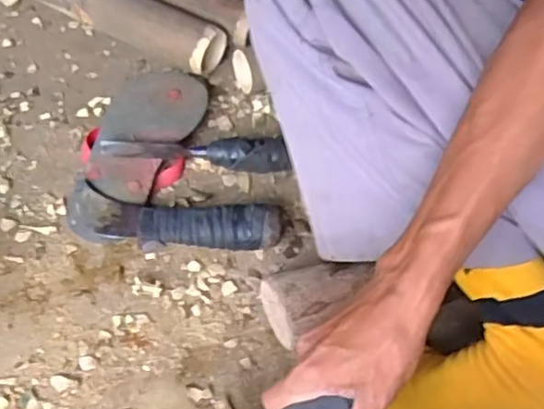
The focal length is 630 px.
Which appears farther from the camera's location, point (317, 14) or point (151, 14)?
point (151, 14)

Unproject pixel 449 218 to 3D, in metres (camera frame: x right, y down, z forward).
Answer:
(0.105, 0.009, 0.399)

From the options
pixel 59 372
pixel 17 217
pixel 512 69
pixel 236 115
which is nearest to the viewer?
pixel 512 69

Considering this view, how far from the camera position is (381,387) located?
1.302 feet

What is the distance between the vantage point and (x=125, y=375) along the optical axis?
52.7cm

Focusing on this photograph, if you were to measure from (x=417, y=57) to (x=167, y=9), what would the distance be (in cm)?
37.9

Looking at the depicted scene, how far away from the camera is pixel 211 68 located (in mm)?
733

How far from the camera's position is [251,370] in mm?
545

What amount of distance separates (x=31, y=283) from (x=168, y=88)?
264mm

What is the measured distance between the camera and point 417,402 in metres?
0.490

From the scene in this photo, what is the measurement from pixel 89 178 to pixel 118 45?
0.667 feet

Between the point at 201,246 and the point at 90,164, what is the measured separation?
15.0 centimetres

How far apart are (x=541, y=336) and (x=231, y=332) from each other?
0.810ft

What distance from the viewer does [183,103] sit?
68.5 cm

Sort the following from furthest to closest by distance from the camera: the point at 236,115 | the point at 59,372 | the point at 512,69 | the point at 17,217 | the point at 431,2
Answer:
1. the point at 236,115
2. the point at 17,217
3. the point at 59,372
4. the point at 431,2
5. the point at 512,69

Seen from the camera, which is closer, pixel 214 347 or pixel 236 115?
pixel 214 347

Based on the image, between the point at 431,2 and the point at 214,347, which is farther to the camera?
the point at 214,347

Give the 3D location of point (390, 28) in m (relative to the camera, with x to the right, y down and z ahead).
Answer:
(0.076, -0.118, 0.442)

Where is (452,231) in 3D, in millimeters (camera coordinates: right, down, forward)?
(106, 17, 399)

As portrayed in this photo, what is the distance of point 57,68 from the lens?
72.7 cm

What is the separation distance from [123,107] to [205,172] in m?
0.118

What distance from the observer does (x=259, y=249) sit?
60.4 cm

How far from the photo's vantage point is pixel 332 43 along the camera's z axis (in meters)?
0.455
